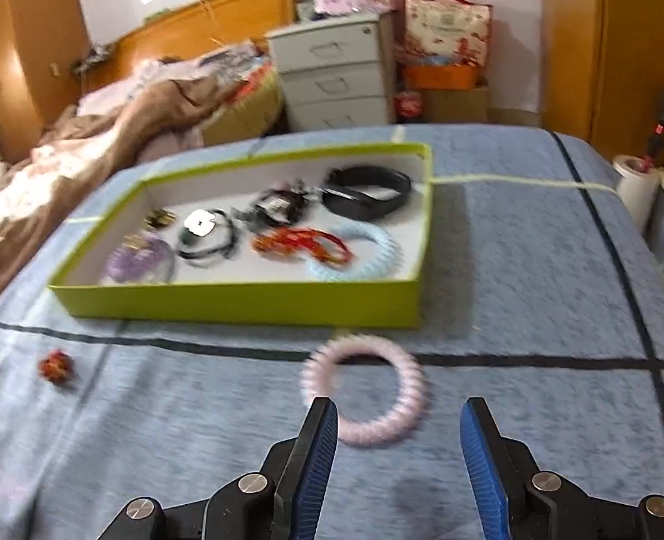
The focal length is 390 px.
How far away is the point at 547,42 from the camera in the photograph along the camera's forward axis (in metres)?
1.121

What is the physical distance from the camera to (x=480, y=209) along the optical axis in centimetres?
24.7

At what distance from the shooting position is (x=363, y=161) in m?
0.287

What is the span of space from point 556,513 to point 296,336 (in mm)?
154

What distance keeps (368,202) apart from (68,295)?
22.9cm

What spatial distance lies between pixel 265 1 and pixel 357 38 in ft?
2.159

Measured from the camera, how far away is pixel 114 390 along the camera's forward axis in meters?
0.192

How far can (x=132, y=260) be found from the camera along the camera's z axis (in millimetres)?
274

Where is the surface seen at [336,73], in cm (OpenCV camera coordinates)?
(-0.9, -69.0, 123.6)

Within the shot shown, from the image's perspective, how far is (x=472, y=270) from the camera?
205mm

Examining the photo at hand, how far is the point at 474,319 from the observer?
178 mm

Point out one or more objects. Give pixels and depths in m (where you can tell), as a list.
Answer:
- pink coil hair tie (368, 389)
- red knotted bracelet (56, 365)
- lime-green tray (248, 304): 0.195 m

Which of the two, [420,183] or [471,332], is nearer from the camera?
[471,332]

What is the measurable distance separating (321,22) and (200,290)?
4.154 feet

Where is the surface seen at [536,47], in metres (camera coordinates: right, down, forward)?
(0.830, -1.007, 1.310)

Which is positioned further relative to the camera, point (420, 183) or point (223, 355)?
point (420, 183)

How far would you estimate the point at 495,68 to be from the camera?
1444 mm

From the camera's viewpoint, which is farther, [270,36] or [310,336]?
[270,36]
